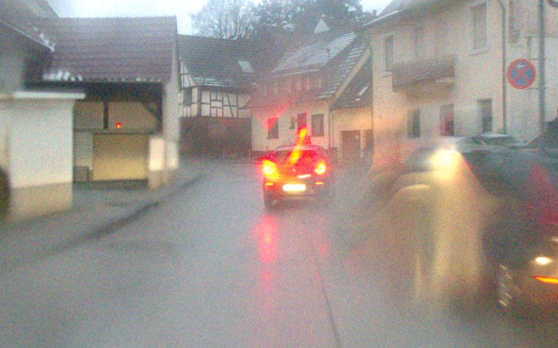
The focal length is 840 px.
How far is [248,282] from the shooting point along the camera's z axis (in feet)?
30.3

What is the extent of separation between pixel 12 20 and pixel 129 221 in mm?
10537

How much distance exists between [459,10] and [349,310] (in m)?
26.5

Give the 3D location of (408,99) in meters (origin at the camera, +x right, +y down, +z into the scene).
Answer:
(5.76, -3.16, 37.31)

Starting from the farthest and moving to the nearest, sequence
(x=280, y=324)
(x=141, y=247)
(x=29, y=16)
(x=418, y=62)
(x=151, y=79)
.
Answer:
(x=418, y=62) → (x=29, y=16) → (x=151, y=79) → (x=141, y=247) → (x=280, y=324)

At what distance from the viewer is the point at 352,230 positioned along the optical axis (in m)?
14.8

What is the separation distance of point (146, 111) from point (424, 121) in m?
12.1

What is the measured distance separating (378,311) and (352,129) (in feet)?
145

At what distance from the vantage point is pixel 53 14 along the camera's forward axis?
33.0 meters

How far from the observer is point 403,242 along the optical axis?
12872 millimetres

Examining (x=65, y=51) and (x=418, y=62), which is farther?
(x=418, y=62)

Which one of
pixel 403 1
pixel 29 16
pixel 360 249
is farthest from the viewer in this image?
pixel 403 1

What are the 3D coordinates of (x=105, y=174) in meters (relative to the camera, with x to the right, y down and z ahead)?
(-6.68, 0.02, 32.38)

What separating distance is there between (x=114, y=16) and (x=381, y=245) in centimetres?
2014

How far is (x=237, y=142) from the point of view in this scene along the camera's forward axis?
6364cm

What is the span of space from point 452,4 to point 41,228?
2257cm

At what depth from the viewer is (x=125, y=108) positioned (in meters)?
30.6

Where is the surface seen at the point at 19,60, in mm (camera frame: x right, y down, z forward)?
(-8496, -3539, 27444)

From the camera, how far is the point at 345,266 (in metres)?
10.6

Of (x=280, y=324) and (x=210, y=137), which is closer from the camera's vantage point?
(x=280, y=324)

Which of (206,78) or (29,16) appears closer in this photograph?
(29,16)

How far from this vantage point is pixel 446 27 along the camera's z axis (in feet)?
110

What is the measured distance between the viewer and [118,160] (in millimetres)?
32394
